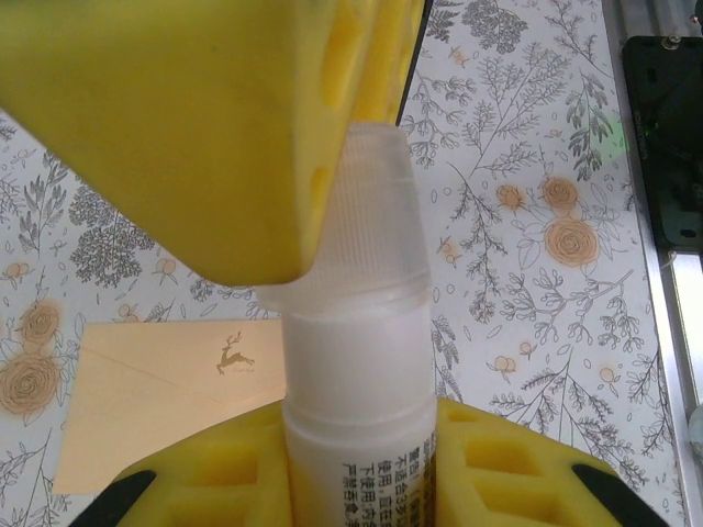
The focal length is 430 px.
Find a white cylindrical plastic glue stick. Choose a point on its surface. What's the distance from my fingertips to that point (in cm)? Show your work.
Where the fingertips would meet: pixel (363, 420), depth ≈ 9.4 cm
White cylindrical plastic glue stick: pixel (359, 405), depth ≈ 5.8 cm
Forward = object depth - fingertip depth = 5.8 - 9.4 = -3.6 cm
Right of the fingertips ≈ -0.1 cm
Down from the fingertips ≈ -1.5 cm
Straight-line distance = √(forward² + right² + down²) = √((-3.6)² + (-0.1)² + (-1.5)²) = 3.9 cm
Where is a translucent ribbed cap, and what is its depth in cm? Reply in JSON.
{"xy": [371, 257], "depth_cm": 5.6}
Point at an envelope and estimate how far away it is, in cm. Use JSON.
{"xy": [155, 383], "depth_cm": 28.9}
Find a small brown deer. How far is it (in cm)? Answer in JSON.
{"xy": [235, 357], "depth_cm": 29.2}
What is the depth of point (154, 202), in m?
0.047
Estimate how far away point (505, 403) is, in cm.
27.9
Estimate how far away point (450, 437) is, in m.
0.073
